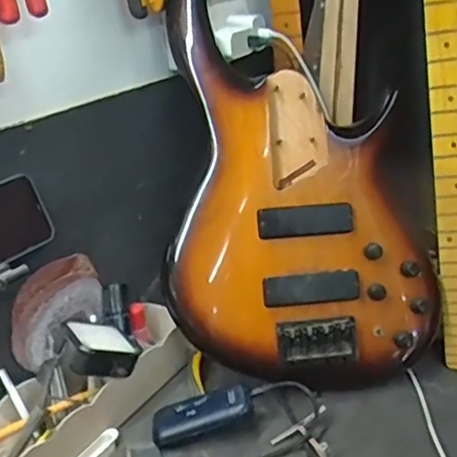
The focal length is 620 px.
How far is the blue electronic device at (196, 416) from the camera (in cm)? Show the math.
Edge pixels: (151, 432), (251, 399)
True size: about 11.2 cm
Apparent size = sqrt((251 - 151)^2 + (432 - 399)^2) = 105 px
Depth = focal length * true size / apparent size = 620 * 11.2 / 105 = 66.1 cm
